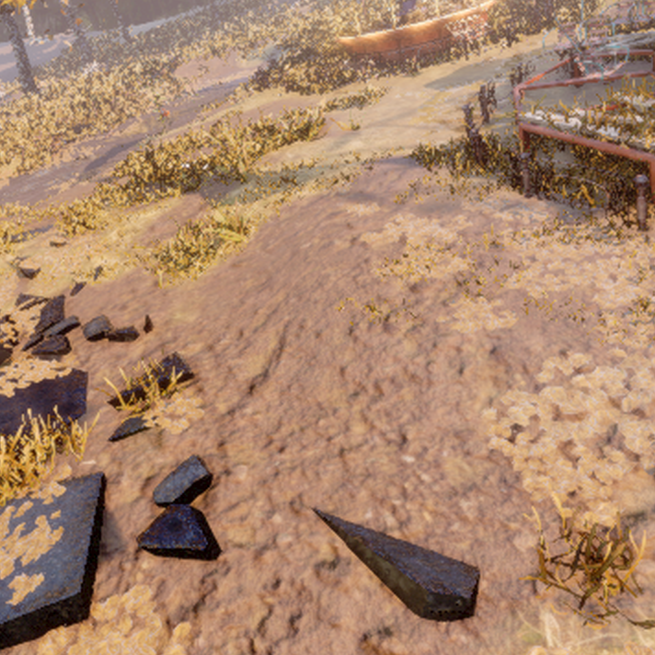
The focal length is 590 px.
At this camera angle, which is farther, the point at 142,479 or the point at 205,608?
the point at 142,479

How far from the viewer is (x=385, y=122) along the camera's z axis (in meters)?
16.5

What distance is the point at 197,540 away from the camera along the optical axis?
17.6 ft

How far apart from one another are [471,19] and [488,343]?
23.8 m

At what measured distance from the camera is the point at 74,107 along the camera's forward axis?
1424 inches

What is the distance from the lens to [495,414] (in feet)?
20.0

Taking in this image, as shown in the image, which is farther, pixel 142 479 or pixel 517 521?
pixel 142 479

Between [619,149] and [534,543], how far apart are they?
20.5ft

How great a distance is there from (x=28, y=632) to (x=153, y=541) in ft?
3.75

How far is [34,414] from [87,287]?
4.06m

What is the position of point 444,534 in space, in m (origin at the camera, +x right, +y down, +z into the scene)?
(0.89, 1.58, 5.21)

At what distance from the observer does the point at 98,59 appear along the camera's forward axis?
67.1 metres

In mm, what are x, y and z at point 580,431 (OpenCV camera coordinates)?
(2170, 837, 5698)

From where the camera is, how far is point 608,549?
182 inches

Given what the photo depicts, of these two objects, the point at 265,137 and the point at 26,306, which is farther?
the point at 265,137

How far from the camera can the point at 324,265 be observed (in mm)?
9008

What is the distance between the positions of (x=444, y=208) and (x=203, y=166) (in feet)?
29.3

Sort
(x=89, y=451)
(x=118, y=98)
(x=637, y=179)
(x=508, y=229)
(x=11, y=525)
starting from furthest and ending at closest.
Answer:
1. (x=118, y=98)
2. (x=508, y=229)
3. (x=637, y=179)
4. (x=89, y=451)
5. (x=11, y=525)

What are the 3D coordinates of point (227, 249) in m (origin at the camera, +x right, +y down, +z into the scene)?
(-1.98, -1.57, 11.26)

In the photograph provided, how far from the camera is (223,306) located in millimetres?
9257

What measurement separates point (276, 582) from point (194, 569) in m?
0.76

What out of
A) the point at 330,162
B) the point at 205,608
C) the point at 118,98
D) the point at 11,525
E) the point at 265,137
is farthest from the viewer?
the point at 118,98

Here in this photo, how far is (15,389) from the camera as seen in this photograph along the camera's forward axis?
8.05 m
